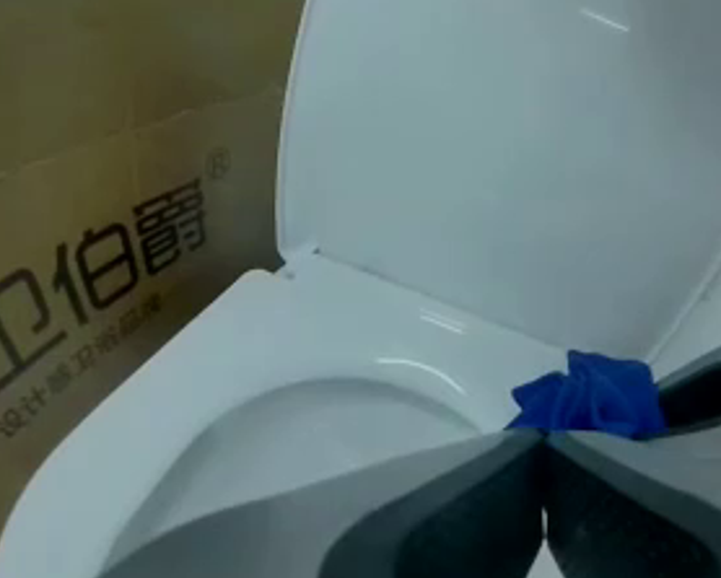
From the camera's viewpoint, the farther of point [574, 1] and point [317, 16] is point [317, 16].
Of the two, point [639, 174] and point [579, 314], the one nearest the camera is point [639, 174].
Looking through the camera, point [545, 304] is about 0.297 m away.
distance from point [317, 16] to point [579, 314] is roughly 0.317 m
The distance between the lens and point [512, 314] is 0.318 m.
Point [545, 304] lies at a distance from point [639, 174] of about 0.132 m.
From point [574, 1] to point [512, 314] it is 0.251 m.
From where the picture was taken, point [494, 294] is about 0.316 m away.
